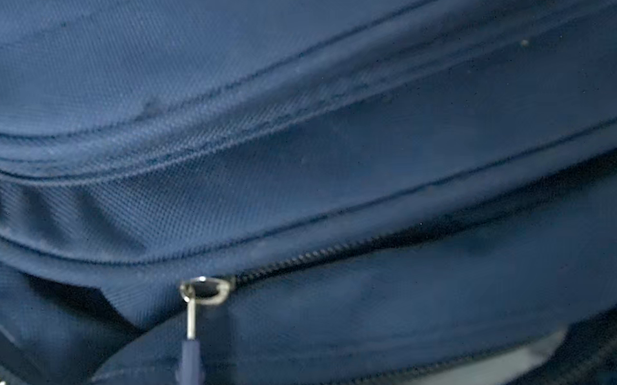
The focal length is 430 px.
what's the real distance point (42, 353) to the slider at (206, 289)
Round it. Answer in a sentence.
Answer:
Taking depth into account, point (42, 353) and the slider at (206, 289) are 2in apart.
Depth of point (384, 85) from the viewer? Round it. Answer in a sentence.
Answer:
Point (384, 85) appears at a camera distance of 3in.
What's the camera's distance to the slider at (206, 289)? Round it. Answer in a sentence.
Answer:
In this image, the depth of the slider at (206, 289) is roughly 4in.
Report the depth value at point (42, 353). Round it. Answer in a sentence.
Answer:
The camera is separated from point (42, 353) by 4in.
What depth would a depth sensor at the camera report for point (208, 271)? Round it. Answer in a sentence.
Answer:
The camera is separated from point (208, 271) by 4in.
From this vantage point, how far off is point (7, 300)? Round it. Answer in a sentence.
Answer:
The z-distance from the camera to point (7, 300) is 4in.
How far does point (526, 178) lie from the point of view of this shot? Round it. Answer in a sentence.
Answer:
The distance between the lens and point (526, 178) is 4in.
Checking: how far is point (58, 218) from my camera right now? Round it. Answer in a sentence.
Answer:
Point (58, 218) lies at roughly 3in from the camera.
